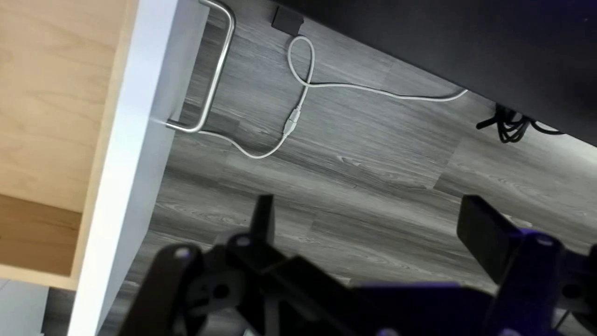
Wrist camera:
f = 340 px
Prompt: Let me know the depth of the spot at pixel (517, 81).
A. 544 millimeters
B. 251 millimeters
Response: B. 251 millimeters

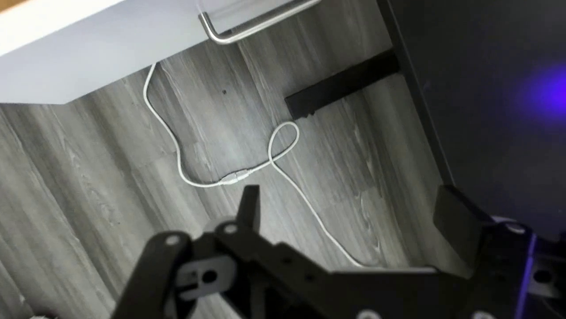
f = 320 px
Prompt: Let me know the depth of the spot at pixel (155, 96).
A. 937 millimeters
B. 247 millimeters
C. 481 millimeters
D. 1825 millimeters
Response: A. 937 millimeters

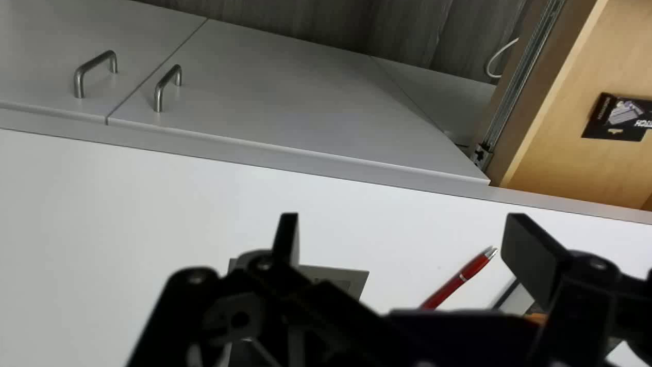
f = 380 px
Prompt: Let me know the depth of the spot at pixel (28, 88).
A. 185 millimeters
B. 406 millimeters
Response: B. 406 millimeters

